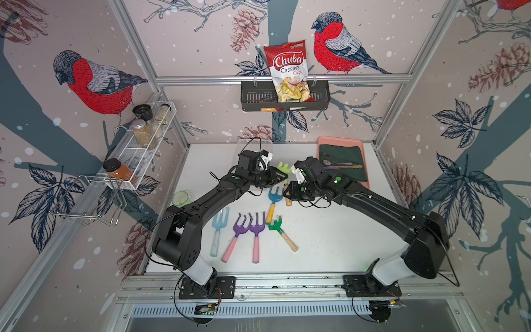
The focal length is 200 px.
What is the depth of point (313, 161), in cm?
60.8
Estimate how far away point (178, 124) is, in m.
1.156
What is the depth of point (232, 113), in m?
1.124
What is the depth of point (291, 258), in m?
0.817
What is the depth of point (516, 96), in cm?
55.8
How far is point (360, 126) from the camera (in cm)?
122.1
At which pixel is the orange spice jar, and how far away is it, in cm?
(113, 168), 59.9 cm
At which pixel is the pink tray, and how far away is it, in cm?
(349, 142), 121.3 cm
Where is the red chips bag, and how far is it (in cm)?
(288, 61), 82.9 cm
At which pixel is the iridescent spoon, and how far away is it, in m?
(359, 166), 1.105 m
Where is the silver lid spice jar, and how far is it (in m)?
(145, 133), 0.728 m
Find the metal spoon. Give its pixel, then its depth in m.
(325, 161), 1.110 m
